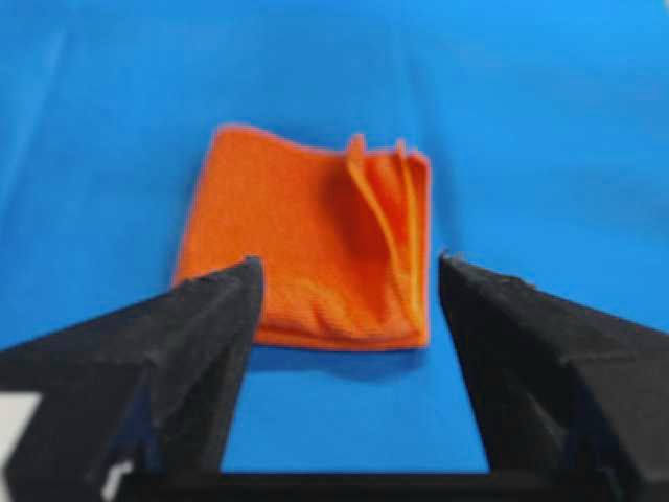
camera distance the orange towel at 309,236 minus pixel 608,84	-9.2 centimetres
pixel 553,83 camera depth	50.0 centimetres
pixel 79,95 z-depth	48.8 centimetres
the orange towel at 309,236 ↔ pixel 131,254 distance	11.1 centimetres
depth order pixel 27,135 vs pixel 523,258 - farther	pixel 27,135
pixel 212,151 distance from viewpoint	45.1 centimetres
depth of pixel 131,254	41.1 centimetres
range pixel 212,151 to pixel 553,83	26.0 centimetres
